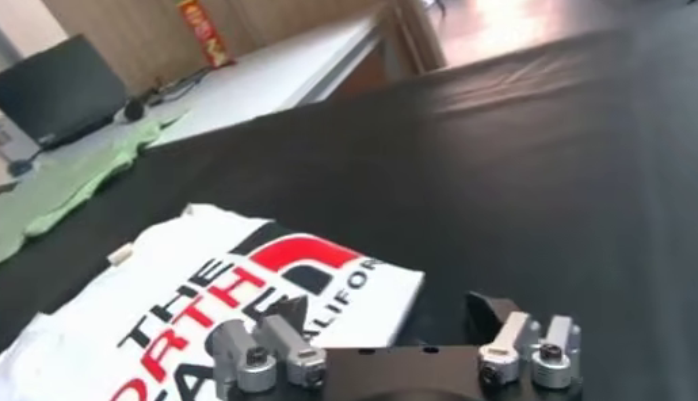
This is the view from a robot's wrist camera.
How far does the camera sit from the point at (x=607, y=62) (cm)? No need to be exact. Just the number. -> 40
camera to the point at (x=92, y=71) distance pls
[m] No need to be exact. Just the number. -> 1.41
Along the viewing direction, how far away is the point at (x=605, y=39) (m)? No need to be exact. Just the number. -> 0.44
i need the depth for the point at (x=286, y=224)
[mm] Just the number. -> 425
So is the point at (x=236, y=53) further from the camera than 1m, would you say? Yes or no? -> Yes
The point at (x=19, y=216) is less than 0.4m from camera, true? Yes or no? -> No
